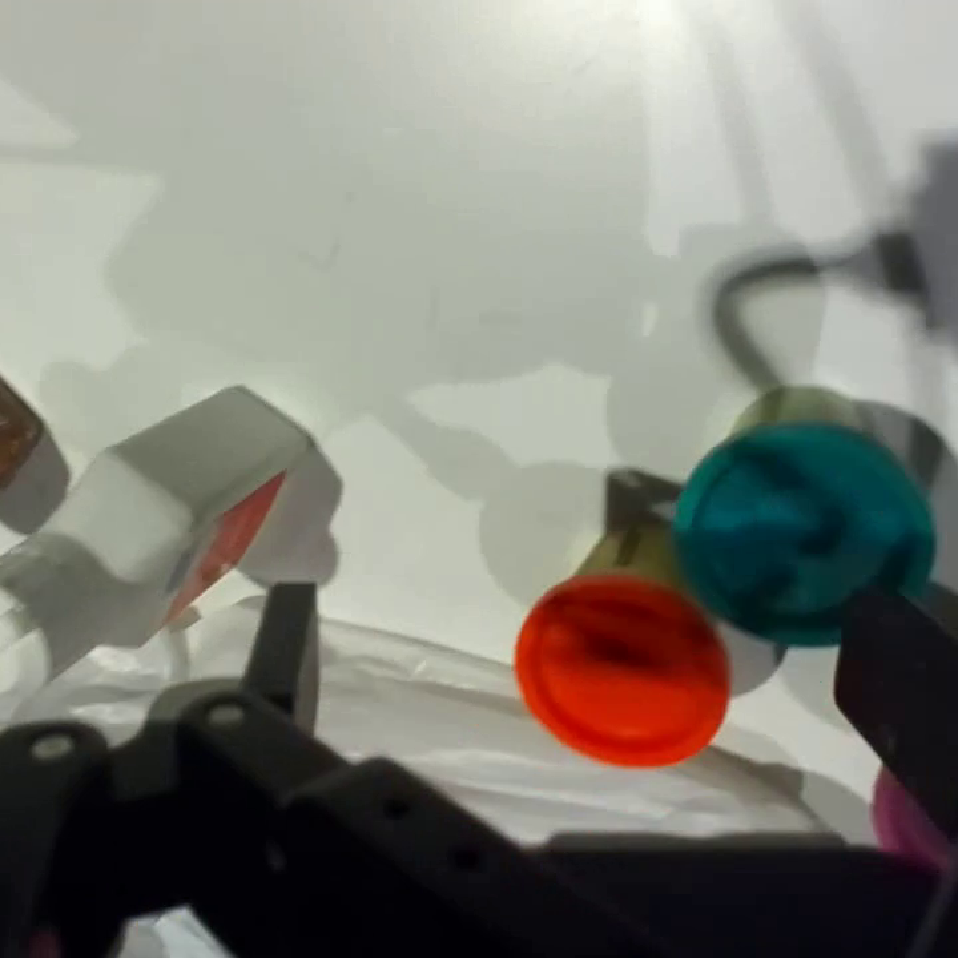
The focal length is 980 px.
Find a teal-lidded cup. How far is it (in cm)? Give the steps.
Location: (804, 514)
Endpoints: (702, 603), (892, 455)
Size in pixels = √((892 − 702)² + (603 − 455)²) = 241 px
Real size ≈ 5.0 cm
Depth = focal length × real size / size in pixels = 980 × 5.0 / 241 = 20.3 cm
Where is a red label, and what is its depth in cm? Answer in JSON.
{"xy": [242, 520], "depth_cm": 28.7}
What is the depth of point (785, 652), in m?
0.274
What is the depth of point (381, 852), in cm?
8.5
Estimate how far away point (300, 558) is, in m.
0.327
